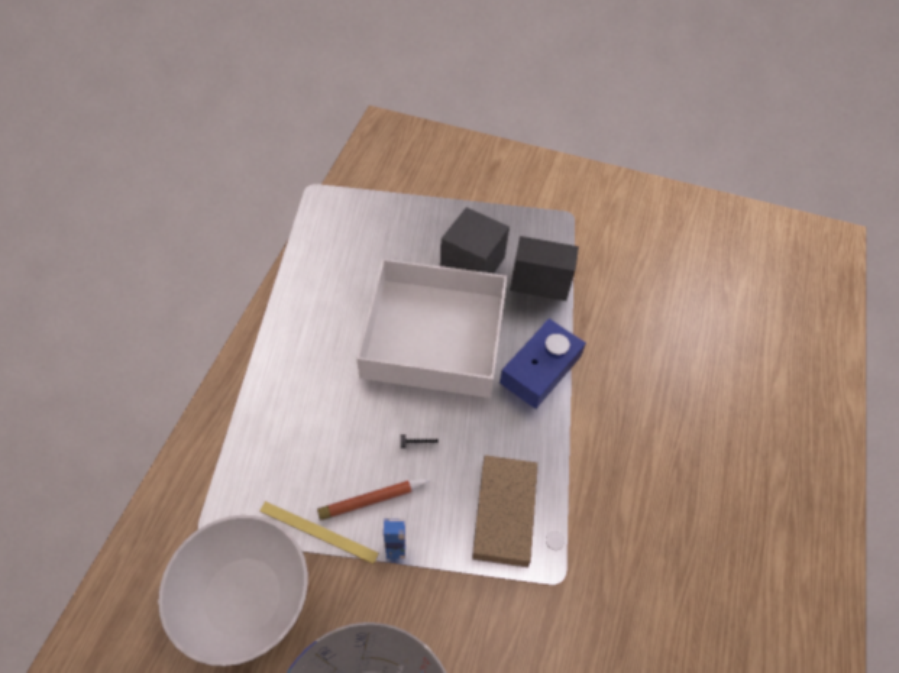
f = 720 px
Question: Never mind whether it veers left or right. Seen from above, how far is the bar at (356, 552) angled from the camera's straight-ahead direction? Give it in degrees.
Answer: 70 deg

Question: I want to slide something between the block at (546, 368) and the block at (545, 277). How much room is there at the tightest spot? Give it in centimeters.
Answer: 5 cm

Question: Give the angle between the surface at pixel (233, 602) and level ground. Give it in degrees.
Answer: 0 deg

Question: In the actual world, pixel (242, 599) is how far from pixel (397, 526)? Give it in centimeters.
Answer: 16 cm

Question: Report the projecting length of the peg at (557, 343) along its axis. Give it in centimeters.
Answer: 1 cm

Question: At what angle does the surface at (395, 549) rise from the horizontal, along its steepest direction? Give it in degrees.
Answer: 90 deg

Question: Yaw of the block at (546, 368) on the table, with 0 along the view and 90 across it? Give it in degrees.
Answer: 36 deg

